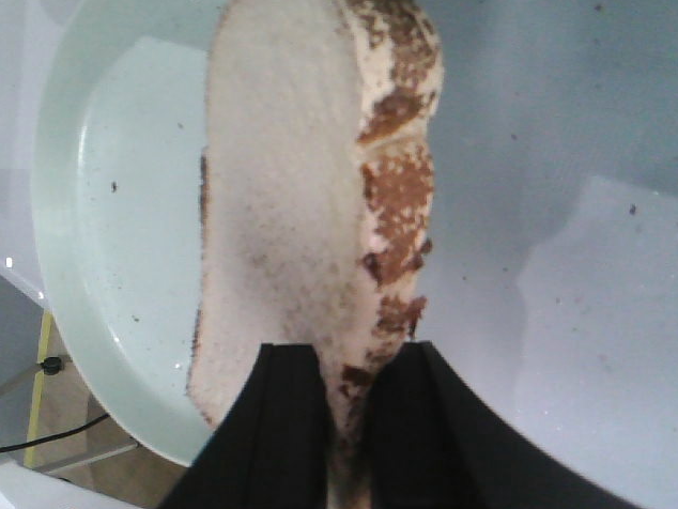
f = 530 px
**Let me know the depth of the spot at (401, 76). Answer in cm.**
8.0

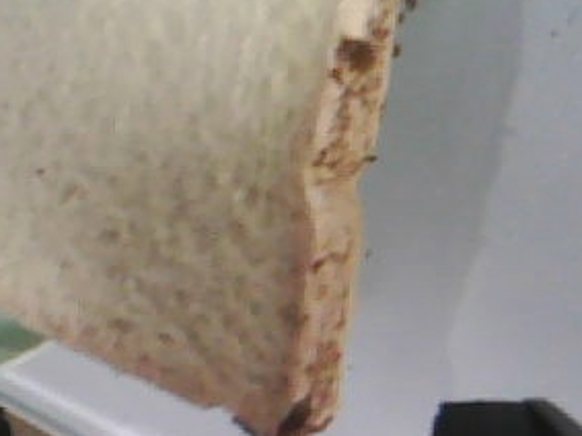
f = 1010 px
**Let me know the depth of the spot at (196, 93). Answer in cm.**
16.2

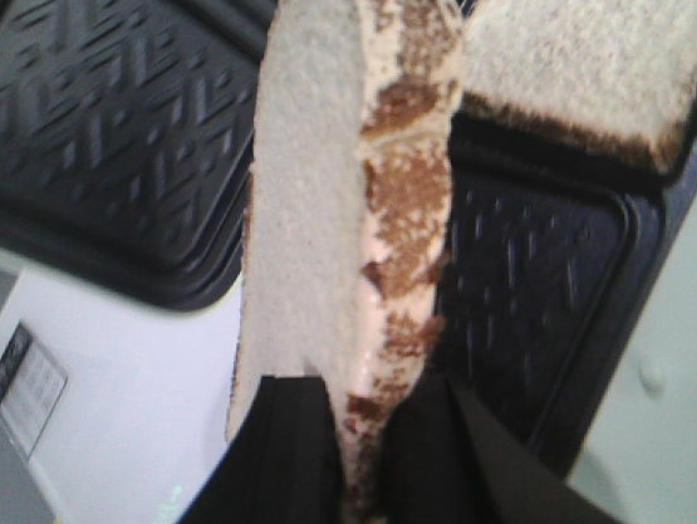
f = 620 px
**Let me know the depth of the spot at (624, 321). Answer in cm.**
19.5

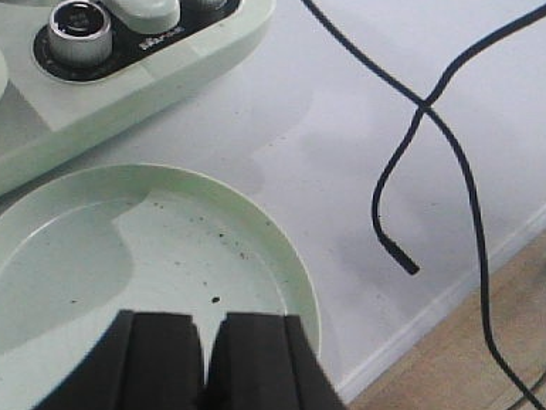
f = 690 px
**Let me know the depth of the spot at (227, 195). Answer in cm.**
39.8

